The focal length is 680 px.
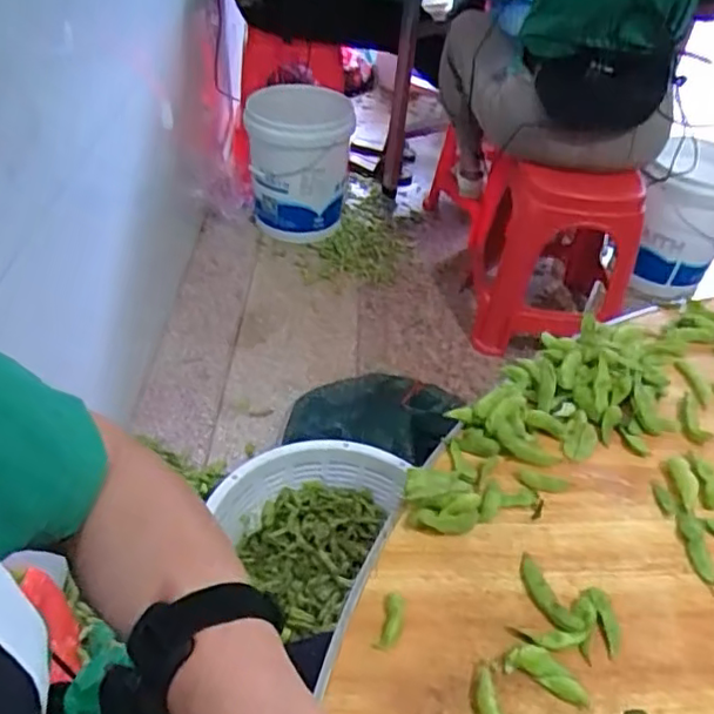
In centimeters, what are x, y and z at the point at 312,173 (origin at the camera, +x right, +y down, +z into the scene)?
(-11.4, -47.6, 177.1)

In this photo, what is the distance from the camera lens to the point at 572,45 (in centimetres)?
131.2

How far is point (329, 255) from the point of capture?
1.932m

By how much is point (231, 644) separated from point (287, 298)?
60.43 inches

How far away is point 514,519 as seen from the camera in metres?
0.465

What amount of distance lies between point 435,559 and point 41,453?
0.245 m

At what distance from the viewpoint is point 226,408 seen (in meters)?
1.514

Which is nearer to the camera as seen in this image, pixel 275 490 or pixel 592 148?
pixel 275 490

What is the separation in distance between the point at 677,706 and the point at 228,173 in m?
1.776

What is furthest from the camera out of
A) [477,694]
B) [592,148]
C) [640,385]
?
[592,148]

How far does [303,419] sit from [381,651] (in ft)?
3.321

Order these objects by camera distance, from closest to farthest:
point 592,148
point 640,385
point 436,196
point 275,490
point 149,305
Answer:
1. point 640,385
2. point 275,490
3. point 592,148
4. point 149,305
5. point 436,196

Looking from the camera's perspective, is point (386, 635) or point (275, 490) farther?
point (275, 490)

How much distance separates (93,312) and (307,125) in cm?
72.6

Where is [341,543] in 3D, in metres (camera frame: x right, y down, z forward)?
(-0.026, 0.303, 1.112)

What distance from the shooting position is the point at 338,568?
1.082 m

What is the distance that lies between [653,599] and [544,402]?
16.3cm

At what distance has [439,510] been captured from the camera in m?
0.452

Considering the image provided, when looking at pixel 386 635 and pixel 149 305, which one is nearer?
pixel 386 635

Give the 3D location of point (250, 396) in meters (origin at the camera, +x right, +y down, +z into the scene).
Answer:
(-0.240, 0.089, 1.545)

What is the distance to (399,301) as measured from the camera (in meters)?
1.809

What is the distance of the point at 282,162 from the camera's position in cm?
175.6

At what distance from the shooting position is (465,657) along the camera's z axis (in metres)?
0.393
